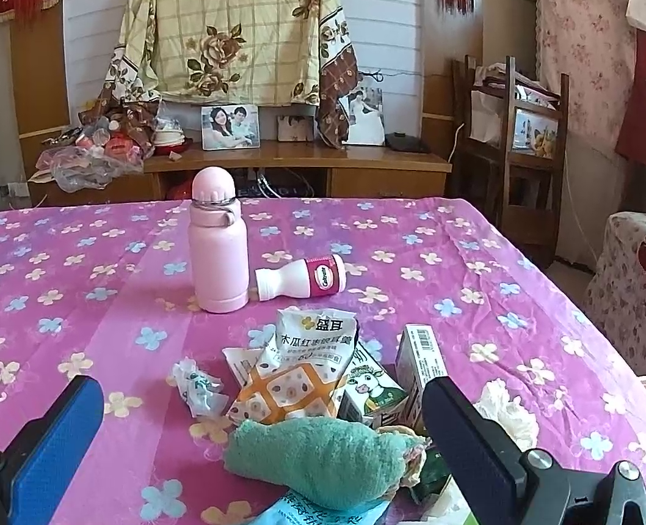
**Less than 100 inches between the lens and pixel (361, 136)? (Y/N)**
Y

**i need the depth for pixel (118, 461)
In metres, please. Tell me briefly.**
From the viewpoint of this photo, pixel (118, 461) is 0.234 metres away.

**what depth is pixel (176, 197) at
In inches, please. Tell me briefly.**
Along the camera's viewing axis, pixel (176, 197) is 56.3 inches out.

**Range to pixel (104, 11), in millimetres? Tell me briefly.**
From the lens, pixel (104, 11) is about 1216 millimetres away.

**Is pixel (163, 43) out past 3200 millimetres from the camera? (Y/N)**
N

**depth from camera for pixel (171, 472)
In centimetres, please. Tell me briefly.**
Along the camera's viewing axis, pixel (171, 472) is 23.6 centimetres out.

